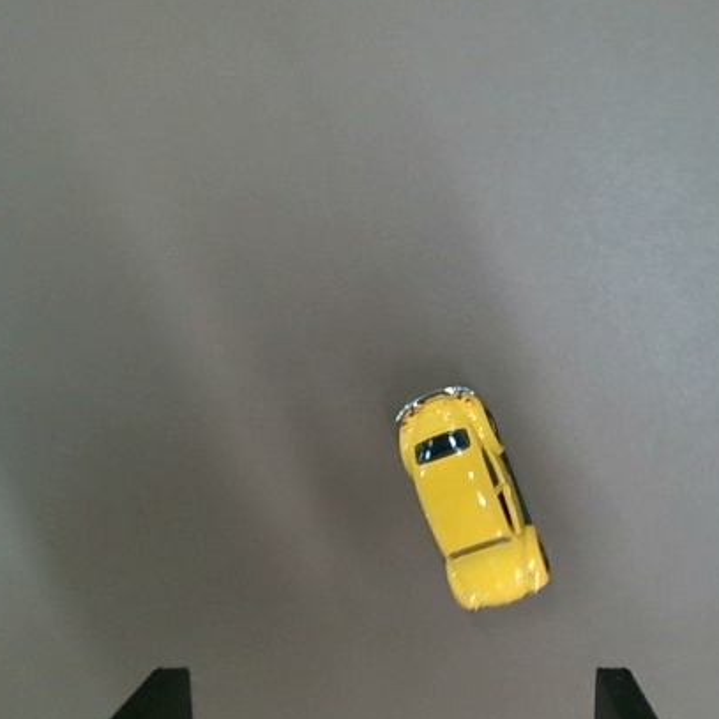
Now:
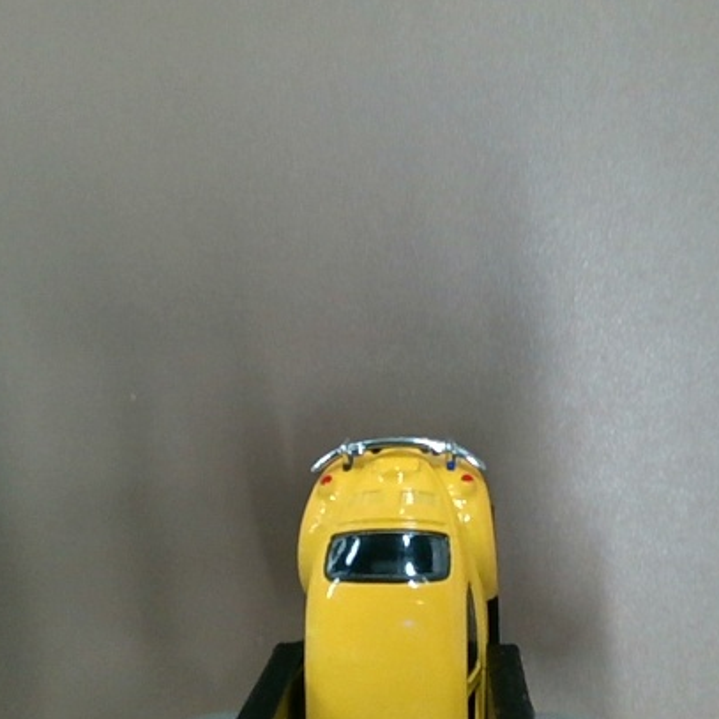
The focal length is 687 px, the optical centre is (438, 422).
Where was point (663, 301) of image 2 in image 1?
[515, 146]
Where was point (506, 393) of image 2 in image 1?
[452, 221]
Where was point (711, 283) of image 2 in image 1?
[537, 128]
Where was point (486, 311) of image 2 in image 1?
[429, 184]
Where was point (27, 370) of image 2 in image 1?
[219, 293]
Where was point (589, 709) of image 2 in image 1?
[547, 370]
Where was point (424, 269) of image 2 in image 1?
[392, 173]
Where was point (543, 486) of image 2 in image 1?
[486, 263]
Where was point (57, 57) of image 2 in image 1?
[183, 134]
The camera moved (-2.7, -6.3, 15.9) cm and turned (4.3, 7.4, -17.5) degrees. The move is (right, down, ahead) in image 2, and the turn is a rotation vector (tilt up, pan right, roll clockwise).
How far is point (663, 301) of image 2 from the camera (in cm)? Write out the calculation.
Same point in image 1: (515, 146)
Lens distortion: small
Corrected for the turn = (515, 146) rotated by (-4.3, -7.4, 17.5) degrees = (495, 228)
Parallax in x = 495 - 663 = -168 px
Pixels from centre = 495 - 438 = 57 px
Depth = (focal length * move right - pixels from centre * move ahead) / parallax = (687 * (-2.7) - 57 * 15.9) / (-168) = (-1854.9 - 906.3) / (-168) = -2761.2 / (-168) = 16.4 cm
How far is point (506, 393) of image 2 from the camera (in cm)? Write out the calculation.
Same point in image 1: (452, 221)
Lens distortion: small
Corrected for the turn = (452, 221) rotated by (-4.3, -7.4, 17.5) degrees = (416, 275)
Parallax in y = 275 - 393 = -118 px
Pixels from centre = 275 - 422 = -147 px
Depth = (focal length * move down - pixels from centre * move ahead) / parallax = (687 * (-6.3) - (-147) * 15.9) / (-118) = (-4328.1 - (-2337.3)) / (-118) = -1990.8 / (-118) = 16.9 cm
